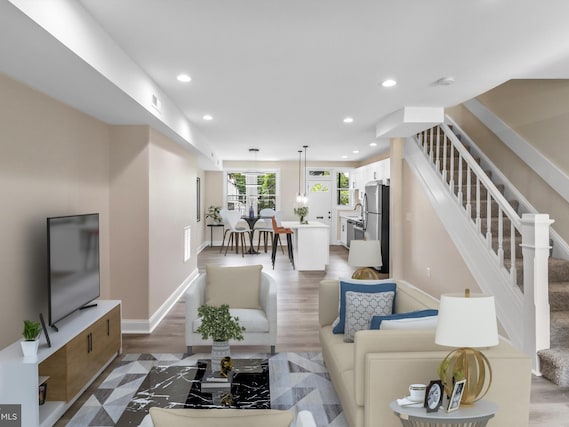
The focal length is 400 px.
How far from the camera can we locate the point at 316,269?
8.06m

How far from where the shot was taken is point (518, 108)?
5.13 meters

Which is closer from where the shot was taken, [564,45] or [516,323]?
[564,45]

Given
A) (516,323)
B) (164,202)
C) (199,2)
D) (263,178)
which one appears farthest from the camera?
(263,178)

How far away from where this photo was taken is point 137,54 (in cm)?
313

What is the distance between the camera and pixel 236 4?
7.68ft

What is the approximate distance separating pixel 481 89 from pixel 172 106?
3.39 m

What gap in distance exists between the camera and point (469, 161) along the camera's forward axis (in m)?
4.74

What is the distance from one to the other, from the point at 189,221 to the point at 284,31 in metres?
4.83

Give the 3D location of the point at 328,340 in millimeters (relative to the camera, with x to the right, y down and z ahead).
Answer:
(340, 986, 3129)

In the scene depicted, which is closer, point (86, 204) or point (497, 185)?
point (86, 204)

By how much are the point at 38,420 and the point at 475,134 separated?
6.33 m

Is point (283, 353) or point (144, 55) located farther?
point (283, 353)

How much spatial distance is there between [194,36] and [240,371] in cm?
232

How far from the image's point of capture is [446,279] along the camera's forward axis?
5.22 metres

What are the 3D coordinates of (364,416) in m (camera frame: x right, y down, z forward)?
(0.41, 1.05, 2.08)

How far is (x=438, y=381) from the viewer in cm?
183

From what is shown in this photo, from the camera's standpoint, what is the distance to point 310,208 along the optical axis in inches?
476

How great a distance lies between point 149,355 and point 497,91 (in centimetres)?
547

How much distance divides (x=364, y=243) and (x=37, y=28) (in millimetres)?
3006

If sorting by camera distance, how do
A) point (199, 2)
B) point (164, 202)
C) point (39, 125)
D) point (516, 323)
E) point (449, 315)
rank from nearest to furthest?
point (449, 315)
point (199, 2)
point (39, 125)
point (516, 323)
point (164, 202)

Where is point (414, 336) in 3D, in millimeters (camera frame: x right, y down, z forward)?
(685, 650, 2144)

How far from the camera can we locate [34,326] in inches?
95.2
